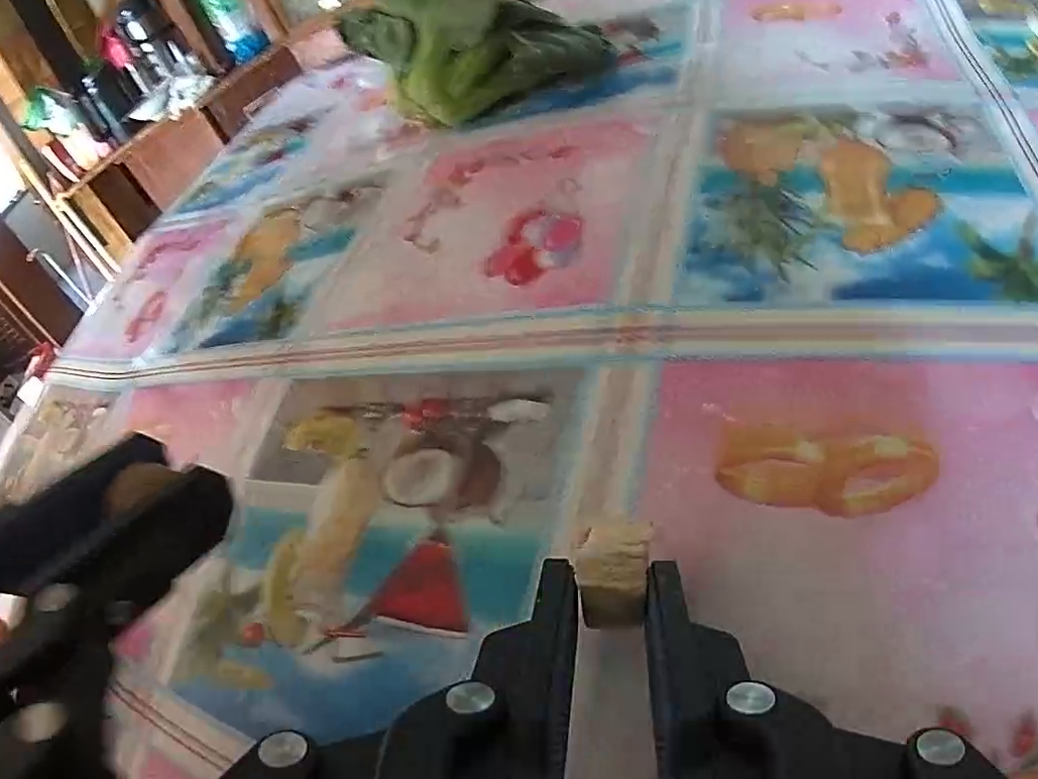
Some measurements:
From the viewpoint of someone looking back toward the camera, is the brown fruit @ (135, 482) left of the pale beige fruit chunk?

no

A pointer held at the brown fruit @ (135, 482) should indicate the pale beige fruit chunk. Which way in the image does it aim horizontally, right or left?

right

